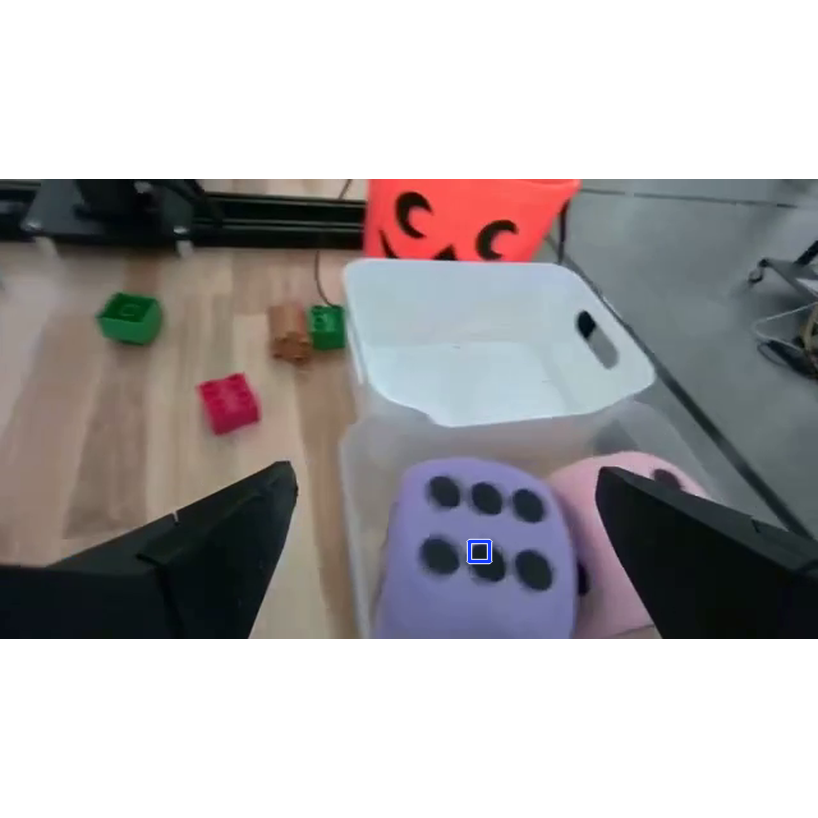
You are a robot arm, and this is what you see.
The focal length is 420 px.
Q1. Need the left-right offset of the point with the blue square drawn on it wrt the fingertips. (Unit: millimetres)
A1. right: 18 millimetres

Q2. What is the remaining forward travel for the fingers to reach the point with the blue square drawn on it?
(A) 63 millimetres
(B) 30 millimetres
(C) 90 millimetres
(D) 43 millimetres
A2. (D)

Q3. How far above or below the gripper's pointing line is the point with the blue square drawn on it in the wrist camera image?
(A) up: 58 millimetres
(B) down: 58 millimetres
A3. (B)

